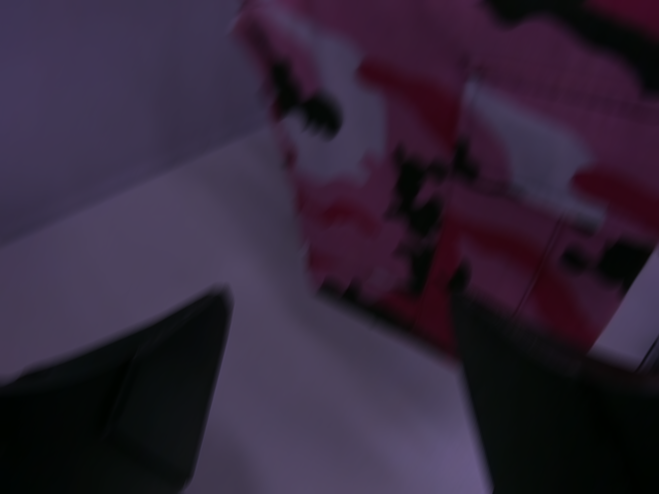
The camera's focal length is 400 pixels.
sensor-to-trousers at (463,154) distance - 9.5 inches.
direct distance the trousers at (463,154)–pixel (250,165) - 20.3 inches.
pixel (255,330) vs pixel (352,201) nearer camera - Pixel (352,201).
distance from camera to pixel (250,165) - 27.5 inches.
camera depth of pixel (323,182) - 13.1 inches.
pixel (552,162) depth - 8.2 inches.
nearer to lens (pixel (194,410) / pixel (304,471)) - Pixel (194,410).
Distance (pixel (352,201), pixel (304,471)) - 12.2 inches.
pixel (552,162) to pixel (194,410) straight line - 8.0 inches.
